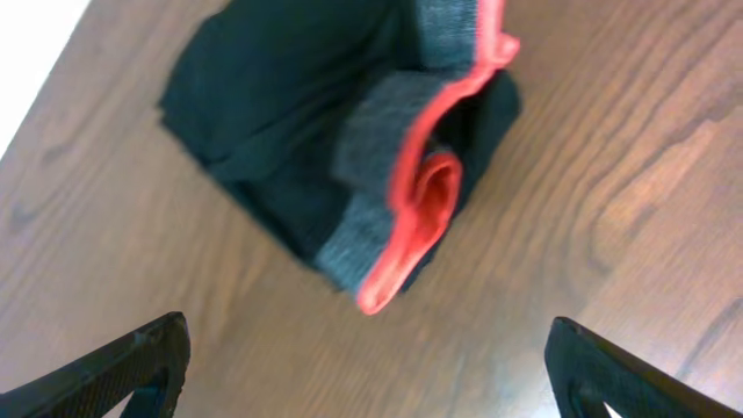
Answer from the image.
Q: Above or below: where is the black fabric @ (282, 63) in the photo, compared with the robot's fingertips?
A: above
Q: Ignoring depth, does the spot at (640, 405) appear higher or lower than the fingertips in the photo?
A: lower
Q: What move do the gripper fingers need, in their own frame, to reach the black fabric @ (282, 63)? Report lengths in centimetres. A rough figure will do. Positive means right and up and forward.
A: -6, 5, 19
